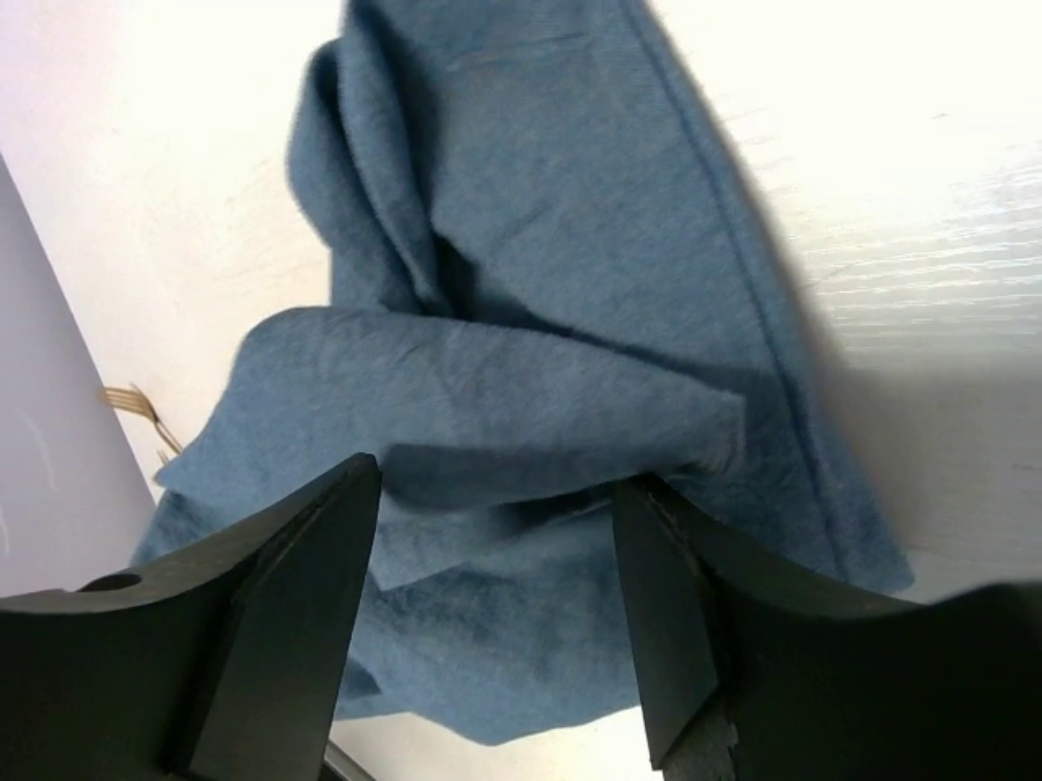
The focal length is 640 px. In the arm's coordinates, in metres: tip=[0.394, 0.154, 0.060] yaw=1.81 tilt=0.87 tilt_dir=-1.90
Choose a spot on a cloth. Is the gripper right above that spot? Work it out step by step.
Cloth: pixel (521, 244)
Where the gripper would land: (494, 471)
Error right in the image ≈ -0.030 m, after correcting for the viewing angle (in raw pixels, the point is right of the landing spot)
Error up in the image ≈ 0.041 m
Image right, in the arm's axes = (cos(yaw), sin(yaw)) = (cos(1.81), sin(1.81)) = (-0.237, 0.972)
Image up, in the arm's axes = (-sin(yaw), cos(yaw)) = (-0.972, -0.237)
Move = error right · image right + error up · image up = -0.030 · (-0.237, 0.972) + 0.041 · (-0.972, -0.237) = (-0.033, -0.039) m
Goal = tip + move = (0.394, 0.154) + (-0.033, -0.039) = (0.361, 0.115) m
Distance to move = √((-0.033)² + (-0.039)²) = 0.051 m
Lined up (within 0.02 m)? 0.051 ≥ 0.02, so no
